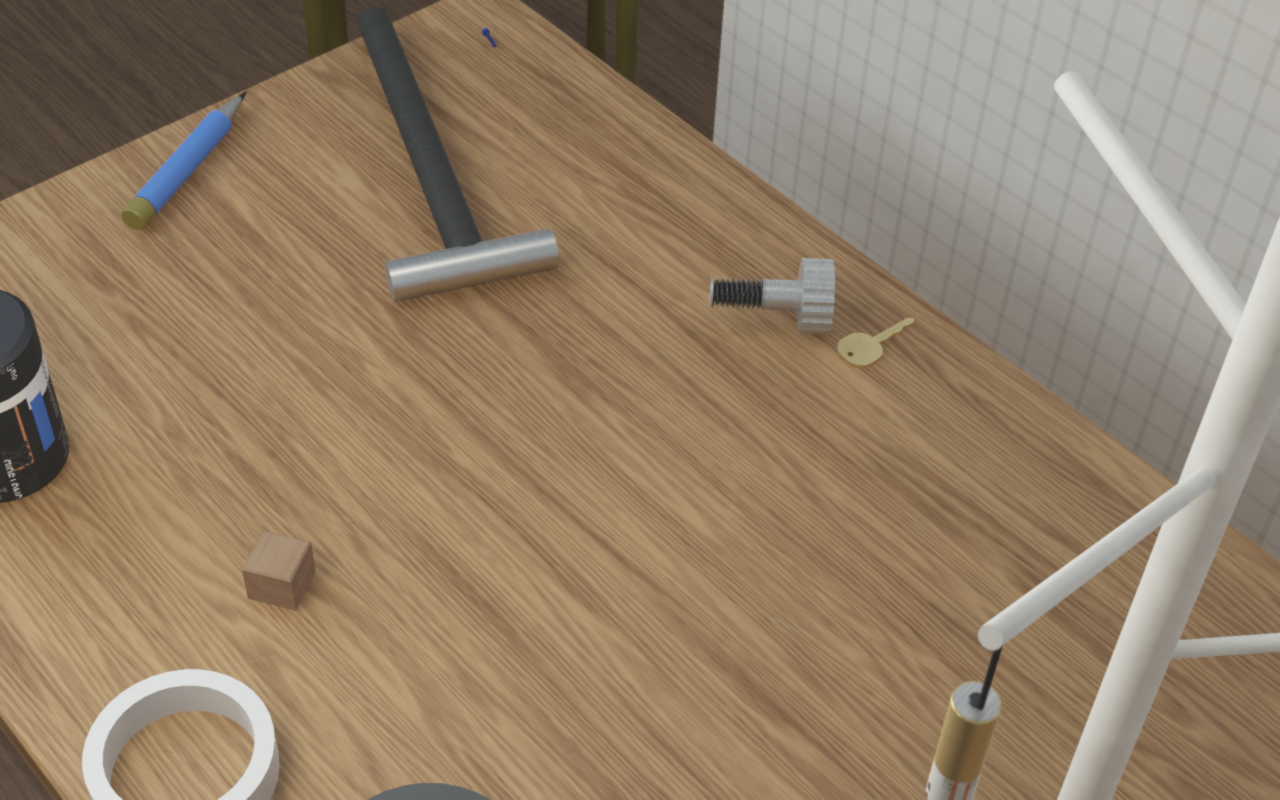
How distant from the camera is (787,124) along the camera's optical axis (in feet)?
5.594

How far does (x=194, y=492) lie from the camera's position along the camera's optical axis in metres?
1.086

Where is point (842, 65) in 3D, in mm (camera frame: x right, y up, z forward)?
(175, 289, 1605)

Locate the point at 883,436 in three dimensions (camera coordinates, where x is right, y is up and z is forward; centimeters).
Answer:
(14.9, -2.2, 113.5)

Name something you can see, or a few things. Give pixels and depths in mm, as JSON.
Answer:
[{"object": "marker", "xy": [180, 165], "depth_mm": 1259}, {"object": "bolt", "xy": [787, 295], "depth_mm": 1172}]

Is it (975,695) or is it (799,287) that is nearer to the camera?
(975,695)

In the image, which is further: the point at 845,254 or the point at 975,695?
the point at 845,254

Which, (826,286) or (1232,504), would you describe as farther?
(826,286)

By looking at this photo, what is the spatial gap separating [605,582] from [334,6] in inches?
70.91

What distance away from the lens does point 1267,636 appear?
2.265 feet

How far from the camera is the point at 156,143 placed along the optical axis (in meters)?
1.299

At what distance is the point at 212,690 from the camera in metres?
0.968

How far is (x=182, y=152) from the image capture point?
4.153 ft

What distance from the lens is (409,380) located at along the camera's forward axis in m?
1.153

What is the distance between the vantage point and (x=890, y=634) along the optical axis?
3.392 feet

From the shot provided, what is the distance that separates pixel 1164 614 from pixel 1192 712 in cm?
35.9

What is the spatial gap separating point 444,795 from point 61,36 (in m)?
2.218

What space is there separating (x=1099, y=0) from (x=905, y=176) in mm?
299
